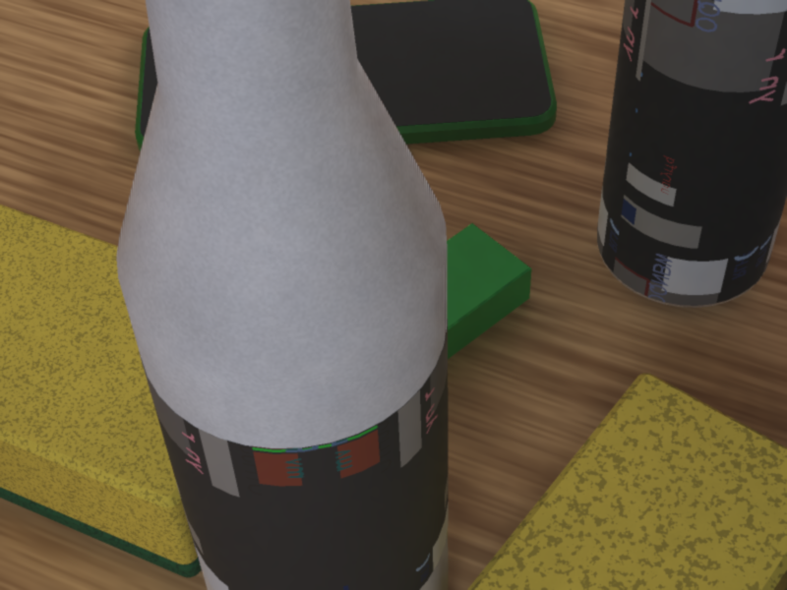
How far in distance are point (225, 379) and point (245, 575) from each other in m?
0.073

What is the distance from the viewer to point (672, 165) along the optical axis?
14.45 inches

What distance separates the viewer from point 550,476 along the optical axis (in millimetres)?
376

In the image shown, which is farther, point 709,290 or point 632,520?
point 709,290

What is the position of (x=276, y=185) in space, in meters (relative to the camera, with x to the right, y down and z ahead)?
(-0.018, -0.017, 0.213)

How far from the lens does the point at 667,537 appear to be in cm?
32.4

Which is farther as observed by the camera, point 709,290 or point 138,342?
point 709,290

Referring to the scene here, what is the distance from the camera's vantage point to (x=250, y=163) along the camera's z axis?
21.0cm

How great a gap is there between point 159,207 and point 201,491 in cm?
7.2

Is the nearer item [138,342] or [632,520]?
[138,342]

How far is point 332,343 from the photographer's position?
229 mm

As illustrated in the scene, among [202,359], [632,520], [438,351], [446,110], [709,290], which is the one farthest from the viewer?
[446,110]

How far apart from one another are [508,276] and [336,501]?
0.504ft

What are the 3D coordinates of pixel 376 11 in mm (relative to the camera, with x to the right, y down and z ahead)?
(-6, -102, 495)

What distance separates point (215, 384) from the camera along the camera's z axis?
23.6 cm

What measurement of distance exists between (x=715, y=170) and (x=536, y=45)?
0.436 ft

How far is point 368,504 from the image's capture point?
0.881 ft

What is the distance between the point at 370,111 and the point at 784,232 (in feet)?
0.806

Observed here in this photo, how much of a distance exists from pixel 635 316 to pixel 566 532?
4.09 inches

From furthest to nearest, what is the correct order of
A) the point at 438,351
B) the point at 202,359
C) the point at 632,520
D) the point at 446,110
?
the point at 446,110 > the point at 632,520 > the point at 438,351 > the point at 202,359

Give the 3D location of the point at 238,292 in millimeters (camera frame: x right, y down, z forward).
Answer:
(-25, 0, 222)

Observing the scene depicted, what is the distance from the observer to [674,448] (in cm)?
34.0

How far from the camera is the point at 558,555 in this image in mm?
322
